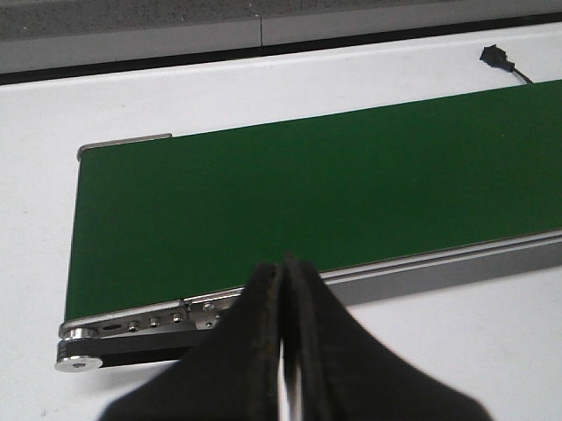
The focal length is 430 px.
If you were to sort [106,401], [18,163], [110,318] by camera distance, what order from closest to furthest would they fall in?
[110,318], [106,401], [18,163]

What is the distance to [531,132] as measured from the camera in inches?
14.65

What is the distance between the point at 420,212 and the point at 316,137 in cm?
10.7

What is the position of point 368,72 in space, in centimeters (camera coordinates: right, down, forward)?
(10.6, -16.8, 52.3)

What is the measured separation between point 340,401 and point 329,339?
1.7cm

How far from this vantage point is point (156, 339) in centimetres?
29.0

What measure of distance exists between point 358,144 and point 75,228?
23.3 centimetres

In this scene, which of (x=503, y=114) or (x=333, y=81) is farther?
(x=333, y=81)

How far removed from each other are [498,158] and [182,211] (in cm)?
25.9

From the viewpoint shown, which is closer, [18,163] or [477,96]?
[477,96]

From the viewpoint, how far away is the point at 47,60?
1.663 feet

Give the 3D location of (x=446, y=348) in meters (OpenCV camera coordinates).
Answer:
(0.128, 0.107, 0.344)

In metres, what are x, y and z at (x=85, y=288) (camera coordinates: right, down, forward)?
(-0.132, 0.052, 0.298)

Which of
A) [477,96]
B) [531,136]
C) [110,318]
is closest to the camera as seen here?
[110,318]

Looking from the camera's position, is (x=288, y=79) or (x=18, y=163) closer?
(x=18, y=163)

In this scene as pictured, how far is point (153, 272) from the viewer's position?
304 mm

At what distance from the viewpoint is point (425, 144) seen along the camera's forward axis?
366 mm

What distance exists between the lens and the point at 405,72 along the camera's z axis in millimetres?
522

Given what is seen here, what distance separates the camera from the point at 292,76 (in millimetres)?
519

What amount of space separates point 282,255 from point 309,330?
0.750ft

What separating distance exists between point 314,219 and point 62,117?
0.328 m

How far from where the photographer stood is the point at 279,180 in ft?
1.140

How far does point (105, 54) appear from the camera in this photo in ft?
1.681
